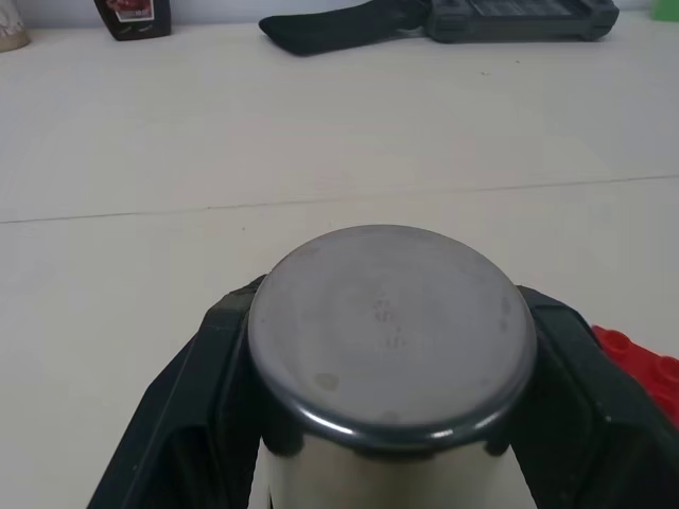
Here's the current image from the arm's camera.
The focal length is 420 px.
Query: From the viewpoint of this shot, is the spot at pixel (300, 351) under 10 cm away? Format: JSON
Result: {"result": true}
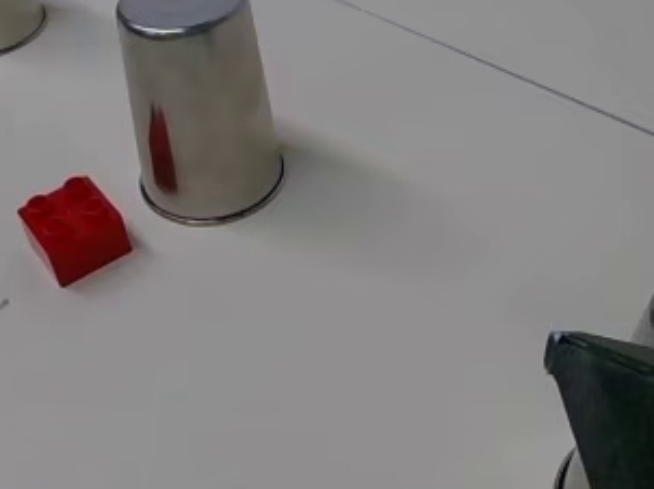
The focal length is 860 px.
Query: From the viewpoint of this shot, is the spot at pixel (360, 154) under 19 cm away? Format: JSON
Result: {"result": false}
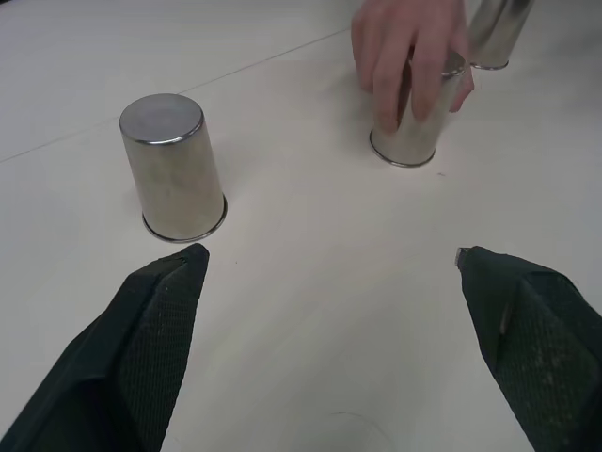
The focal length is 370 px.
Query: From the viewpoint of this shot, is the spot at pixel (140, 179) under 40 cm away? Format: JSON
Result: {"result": true}
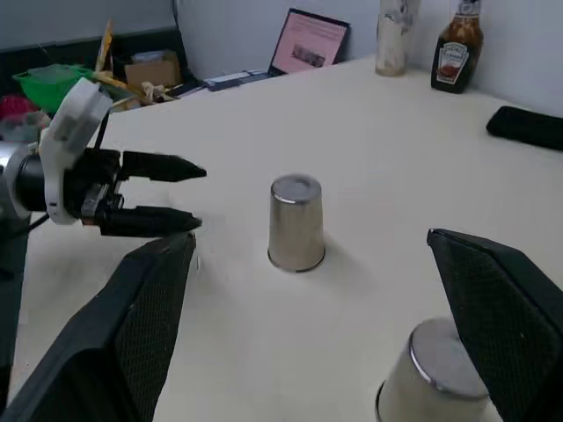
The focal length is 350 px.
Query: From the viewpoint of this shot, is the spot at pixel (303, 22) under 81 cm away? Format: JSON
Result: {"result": false}
